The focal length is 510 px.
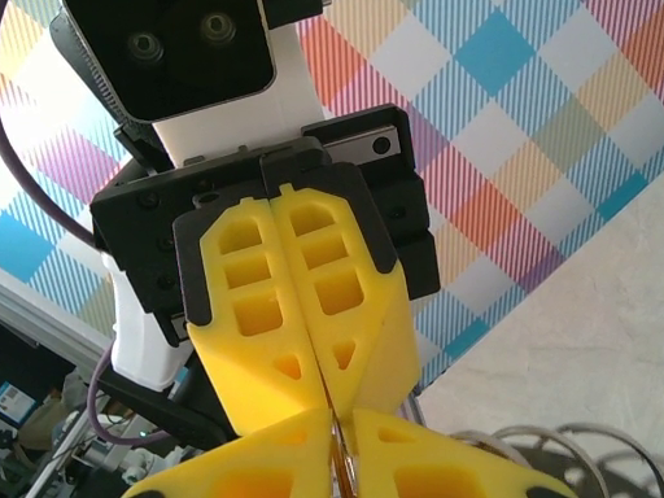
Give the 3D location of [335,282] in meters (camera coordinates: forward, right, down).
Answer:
(0.116, 0.001, 0.007)

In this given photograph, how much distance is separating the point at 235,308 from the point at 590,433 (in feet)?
1.938

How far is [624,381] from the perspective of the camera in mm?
579

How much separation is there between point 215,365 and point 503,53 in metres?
0.739

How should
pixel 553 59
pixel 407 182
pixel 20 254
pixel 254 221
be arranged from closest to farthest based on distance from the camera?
1. pixel 254 221
2. pixel 407 182
3. pixel 553 59
4. pixel 20 254

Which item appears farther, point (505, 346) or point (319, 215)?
point (505, 346)

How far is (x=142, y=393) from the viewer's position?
0.447 metres

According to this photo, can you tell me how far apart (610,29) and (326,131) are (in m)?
0.743

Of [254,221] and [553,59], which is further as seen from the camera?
[553,59]

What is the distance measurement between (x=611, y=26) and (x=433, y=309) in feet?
1.656

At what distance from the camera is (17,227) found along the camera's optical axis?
77.2 centimetres

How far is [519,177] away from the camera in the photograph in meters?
0.796

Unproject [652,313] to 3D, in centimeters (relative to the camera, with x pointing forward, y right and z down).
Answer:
(60.6, 38.6, 7.7)

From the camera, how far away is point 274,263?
0.119 metres

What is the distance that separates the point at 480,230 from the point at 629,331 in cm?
27.5

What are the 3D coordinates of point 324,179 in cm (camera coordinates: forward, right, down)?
(13.6, -0.2, -1.9)

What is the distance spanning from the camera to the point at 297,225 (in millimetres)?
131

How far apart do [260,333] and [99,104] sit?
2.340 feet

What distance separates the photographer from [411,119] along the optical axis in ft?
2.464

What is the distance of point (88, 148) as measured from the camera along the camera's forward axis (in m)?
0.738

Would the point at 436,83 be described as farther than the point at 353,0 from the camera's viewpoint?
Yes

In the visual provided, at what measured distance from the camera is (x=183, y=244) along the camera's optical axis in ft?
0.418

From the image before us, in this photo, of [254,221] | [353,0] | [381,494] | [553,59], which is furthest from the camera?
[553,59]
